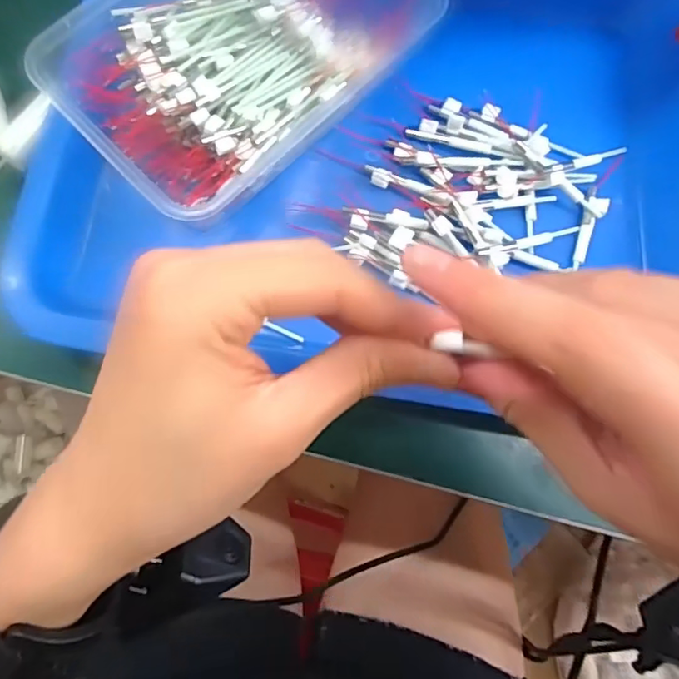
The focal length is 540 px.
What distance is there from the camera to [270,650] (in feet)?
1.372

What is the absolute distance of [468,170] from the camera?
0.294m

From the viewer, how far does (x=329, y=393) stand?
0.494ft

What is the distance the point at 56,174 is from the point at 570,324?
222 millimetres

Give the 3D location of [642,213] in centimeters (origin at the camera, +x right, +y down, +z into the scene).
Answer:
(15.2, -6.8, 30.7)

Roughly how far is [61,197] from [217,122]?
3.23 inches

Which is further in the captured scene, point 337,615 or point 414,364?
point 337,615

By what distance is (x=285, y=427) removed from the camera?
5.73 inches

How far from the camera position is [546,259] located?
0.963 ft

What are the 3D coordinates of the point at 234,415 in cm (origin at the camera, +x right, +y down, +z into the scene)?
(-2.8, 1.9, 13.7)

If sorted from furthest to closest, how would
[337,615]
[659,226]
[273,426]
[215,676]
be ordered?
[337,615] > [215,676] > [659,226] > [273,426]

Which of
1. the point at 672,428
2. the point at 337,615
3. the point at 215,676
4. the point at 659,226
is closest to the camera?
the point at 672,428

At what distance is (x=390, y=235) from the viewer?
277mm

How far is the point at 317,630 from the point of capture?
43.7cm

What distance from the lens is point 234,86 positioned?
0.245 metres

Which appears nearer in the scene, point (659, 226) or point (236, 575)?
point (236, 575)

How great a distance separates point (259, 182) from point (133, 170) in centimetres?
7.4

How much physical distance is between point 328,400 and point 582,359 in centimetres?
6.1

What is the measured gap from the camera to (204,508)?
0.477ft

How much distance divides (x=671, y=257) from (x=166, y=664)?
39.4cm

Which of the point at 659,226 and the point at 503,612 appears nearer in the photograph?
the point at 659,226

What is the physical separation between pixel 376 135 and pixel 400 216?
1.99 inches

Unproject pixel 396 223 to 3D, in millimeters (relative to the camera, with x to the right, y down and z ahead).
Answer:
(26, -60, 279)
